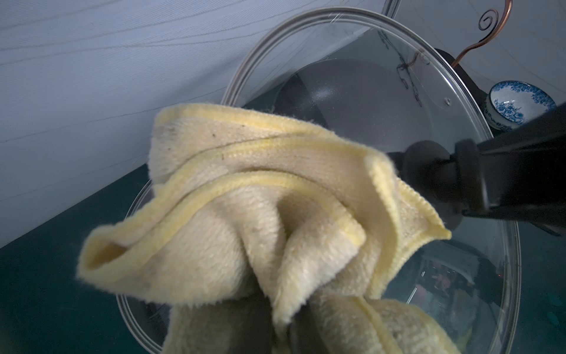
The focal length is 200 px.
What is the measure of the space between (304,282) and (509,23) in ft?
2.300

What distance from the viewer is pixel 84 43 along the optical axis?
266 mm

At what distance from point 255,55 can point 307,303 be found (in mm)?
140

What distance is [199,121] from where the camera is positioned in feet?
0.241

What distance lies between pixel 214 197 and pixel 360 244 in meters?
0.056

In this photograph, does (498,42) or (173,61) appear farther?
(498,42)

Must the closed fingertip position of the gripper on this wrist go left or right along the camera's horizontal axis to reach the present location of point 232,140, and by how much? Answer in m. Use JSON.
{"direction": "left", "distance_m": 0.019}

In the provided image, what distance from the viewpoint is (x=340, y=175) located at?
73 millimetres

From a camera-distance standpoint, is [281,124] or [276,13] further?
[276,13]

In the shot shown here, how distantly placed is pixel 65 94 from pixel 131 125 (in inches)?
3.83

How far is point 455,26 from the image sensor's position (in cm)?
50.8

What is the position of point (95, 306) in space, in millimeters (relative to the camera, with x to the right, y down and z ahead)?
(-333, 228, 356)

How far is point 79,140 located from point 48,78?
104mm

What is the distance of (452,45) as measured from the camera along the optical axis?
0.530m

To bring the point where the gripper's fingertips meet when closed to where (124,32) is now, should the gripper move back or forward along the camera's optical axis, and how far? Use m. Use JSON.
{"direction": "forward", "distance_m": 0.191}

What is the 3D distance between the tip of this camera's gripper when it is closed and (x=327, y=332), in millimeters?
35

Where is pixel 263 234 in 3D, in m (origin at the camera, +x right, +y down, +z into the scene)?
(-0.006, 0.022, 0.075)

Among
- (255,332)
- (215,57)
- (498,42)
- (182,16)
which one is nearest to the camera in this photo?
(255,332)

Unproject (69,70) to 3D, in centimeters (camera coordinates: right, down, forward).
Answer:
(-29.0, -13.0, 27.0)

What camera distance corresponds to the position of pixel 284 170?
77 millimetres

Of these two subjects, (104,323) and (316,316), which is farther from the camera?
(104,323)

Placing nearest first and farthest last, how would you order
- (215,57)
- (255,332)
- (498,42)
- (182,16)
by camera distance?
(255,332)
(182,16)
(215,57)
(498,42)

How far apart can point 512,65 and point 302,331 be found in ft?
2.357

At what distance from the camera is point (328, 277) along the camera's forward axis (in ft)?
0.242

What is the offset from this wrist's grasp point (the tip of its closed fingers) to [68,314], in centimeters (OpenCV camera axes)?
(-38.2, 19.0, 25.9)

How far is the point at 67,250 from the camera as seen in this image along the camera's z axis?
15.46 inches

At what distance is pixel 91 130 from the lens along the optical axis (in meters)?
0.338
